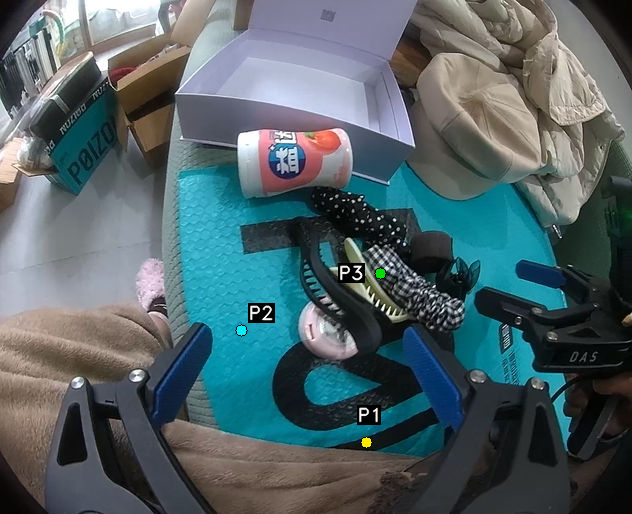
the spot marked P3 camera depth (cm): 17.2
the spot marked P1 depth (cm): 14.4
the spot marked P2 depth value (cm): 15.6
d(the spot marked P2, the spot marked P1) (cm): 13.0
